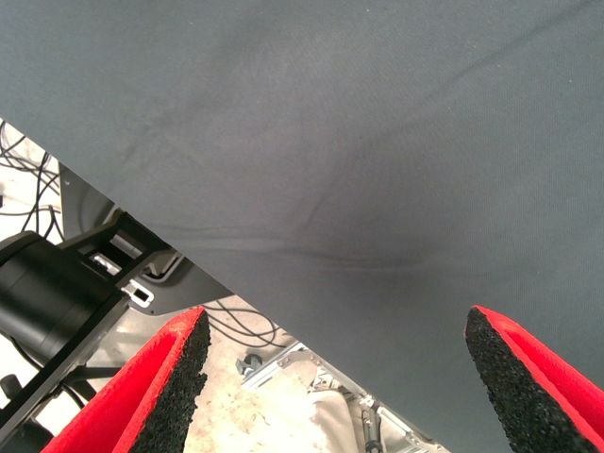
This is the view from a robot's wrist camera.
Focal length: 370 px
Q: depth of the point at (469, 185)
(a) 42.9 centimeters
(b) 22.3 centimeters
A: (b)
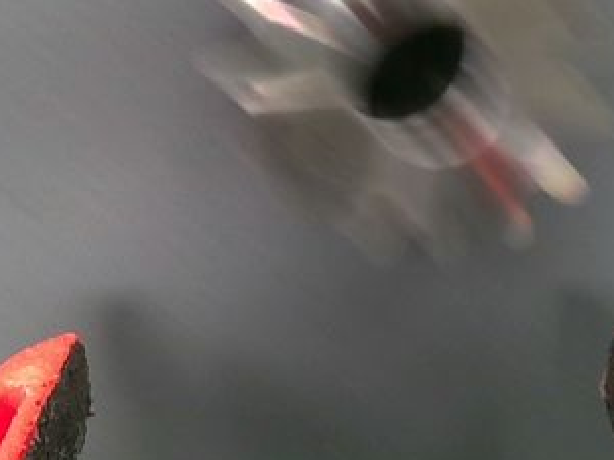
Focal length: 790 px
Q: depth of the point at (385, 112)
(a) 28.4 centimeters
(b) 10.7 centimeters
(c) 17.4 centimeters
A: (b)
